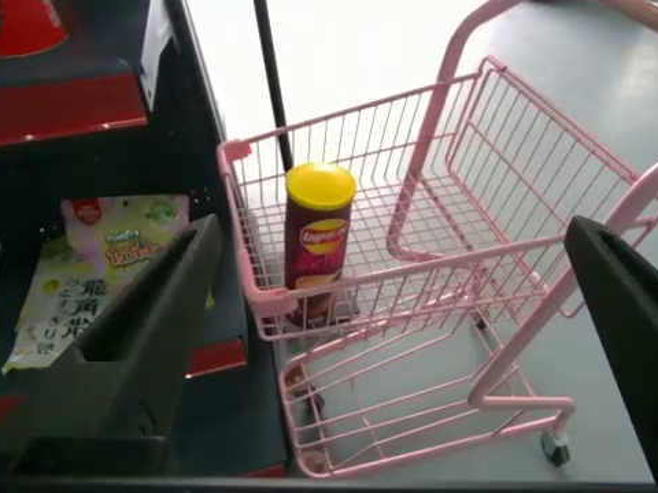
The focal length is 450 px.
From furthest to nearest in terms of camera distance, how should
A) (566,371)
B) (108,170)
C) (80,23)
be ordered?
(566,371)
(108,170)
(80,23)

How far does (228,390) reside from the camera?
1.032 m

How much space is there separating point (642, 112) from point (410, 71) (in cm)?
123.3

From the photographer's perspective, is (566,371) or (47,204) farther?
(566,371)

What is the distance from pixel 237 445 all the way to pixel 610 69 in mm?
2781

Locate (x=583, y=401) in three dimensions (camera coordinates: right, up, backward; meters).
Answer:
(0.712, -0.436, -1.208)

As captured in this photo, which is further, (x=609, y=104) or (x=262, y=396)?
(x=609, y=104)

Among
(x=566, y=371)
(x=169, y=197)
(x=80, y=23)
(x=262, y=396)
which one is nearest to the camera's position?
(x=80, y=23)

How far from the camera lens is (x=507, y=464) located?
1.102 meters

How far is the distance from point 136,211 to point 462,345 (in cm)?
97.2

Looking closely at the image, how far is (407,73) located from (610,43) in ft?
4.460

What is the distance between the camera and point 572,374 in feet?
4.131

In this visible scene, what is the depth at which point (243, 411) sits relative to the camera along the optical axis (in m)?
1.003

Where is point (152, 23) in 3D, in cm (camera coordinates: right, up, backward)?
(-17.4, 22.1, -45.3)

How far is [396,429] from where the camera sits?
113.9cm

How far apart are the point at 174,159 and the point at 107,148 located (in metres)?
0.101

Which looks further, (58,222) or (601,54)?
(601,54)

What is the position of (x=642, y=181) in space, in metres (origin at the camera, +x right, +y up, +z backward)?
(0.329, 0.069, -0.449)

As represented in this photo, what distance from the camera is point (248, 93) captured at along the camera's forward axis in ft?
7.310

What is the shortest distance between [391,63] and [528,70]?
0.787 m

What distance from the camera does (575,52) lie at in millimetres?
2634

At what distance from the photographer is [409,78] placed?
2.458m

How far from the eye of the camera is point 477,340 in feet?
4.163
